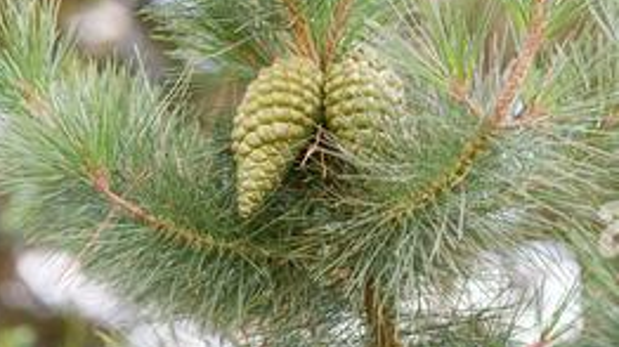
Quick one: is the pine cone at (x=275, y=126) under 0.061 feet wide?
No.

